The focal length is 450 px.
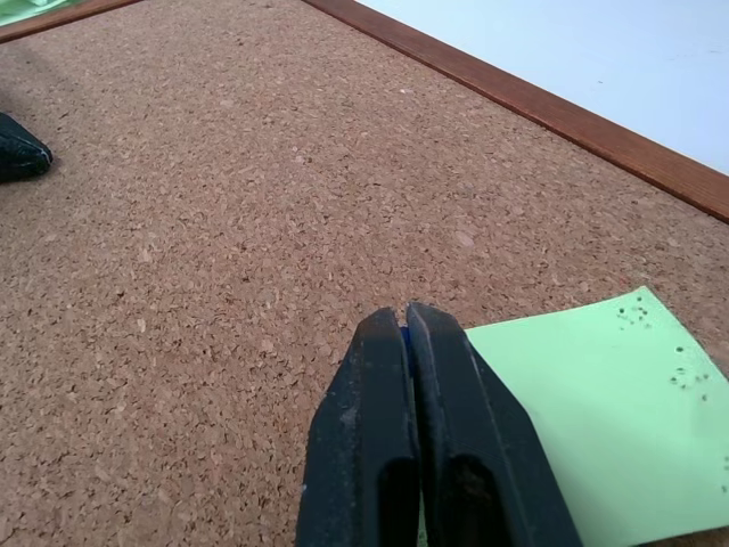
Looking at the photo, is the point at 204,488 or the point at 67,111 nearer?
the point at 204,488

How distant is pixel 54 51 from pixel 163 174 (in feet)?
0.444

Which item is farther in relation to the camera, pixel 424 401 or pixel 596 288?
pixel 596 288

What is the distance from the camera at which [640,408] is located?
0.313ft

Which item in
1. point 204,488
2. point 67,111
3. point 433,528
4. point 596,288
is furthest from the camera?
point 67,111

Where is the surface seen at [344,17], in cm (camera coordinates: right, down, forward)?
(-0.7, -13.1, 22.8)

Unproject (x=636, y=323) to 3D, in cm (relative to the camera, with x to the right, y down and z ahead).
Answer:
(6.7, 1.2, 10.8)

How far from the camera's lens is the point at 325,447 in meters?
0.061

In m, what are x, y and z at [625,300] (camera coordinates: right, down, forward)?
(0.068, 0.007, 0.113)

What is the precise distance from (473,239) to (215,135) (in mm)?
105

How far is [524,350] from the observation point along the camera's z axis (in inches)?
4.19

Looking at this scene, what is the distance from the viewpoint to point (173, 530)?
87mm

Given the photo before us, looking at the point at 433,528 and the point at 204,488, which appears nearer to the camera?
the point at 433,528

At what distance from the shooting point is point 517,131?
6.34 inches

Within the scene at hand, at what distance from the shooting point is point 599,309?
112 millimetres

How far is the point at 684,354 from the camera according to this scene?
102 mm

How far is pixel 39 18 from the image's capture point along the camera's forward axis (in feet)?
0.833

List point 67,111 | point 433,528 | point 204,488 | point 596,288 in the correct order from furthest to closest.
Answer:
point 67,111, point 596,288, point 204,488, point 433,528

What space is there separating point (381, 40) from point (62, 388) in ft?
0.626

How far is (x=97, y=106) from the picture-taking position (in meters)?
0.189

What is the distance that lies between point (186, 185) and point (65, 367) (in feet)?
0.227

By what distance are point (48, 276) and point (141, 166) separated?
0.051m

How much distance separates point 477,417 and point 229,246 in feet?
0.305
